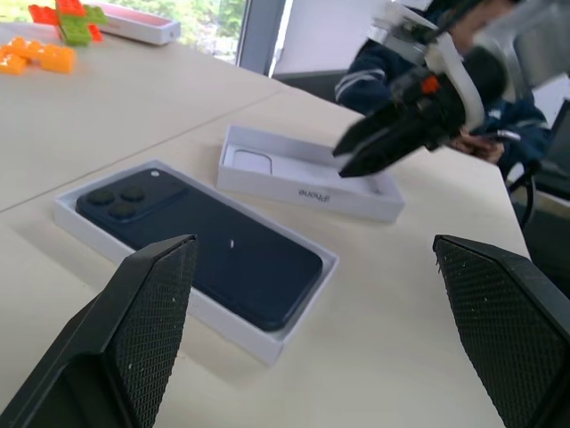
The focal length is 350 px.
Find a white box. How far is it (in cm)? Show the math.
Position in the image: (262, 164)
Endpoints: (221, 156), (398, 191)
Size in the image = sqrt((398 - 221)^2 + (191 - 156)^2) = 180 px
True size ≈ 18.5 cm
Depth = focal length * true size / size in the image = 350 * 18.5 / 180 = 36.0 cm
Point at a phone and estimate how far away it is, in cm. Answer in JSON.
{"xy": [252, 269], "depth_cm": 22.5}
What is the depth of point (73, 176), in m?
0.281
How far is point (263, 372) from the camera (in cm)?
18.9
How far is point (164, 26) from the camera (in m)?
0.604
